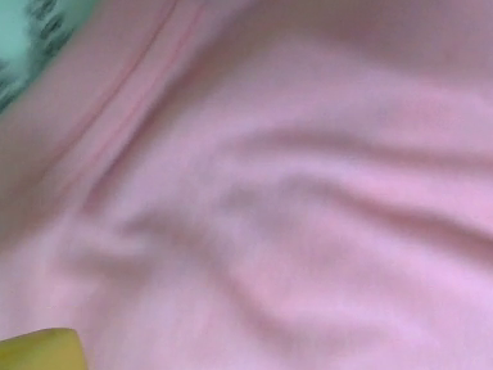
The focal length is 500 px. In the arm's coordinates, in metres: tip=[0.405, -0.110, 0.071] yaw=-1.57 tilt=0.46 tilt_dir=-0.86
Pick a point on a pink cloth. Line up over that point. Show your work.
Pink cloth: pixel (379, 129)
Going straight down, the gripper lands at: (263, 256)
Offset right in the image ≈ 0.036 m
Offset up in the image ≈ 0.035 m
Image right, in the arm's axes = (cos(yaw), sin(yaw)) = (cos(-1.57), sin(-1.57)) = (0.001, -1.000)
Image up, in the arm's axes = (-sin(yaw), cos(yaw)) = (1.000, 0.001)
Move = offset right × image right + offset up × image up = 0.036 × (0.001, -1.000) + 0.035 × (1.000, 0.001) = (0.035, -0.036) m
Goal = tip + move = (0.405, -0.110) + (0.035, -0.036) = (0.440, -0.146) m
Distance to move = √(0.035² + (-0.036)²) = 0.050 m
Lined up to begin with (within 0.02 m)? 0.050 ≥ 0.02, so no
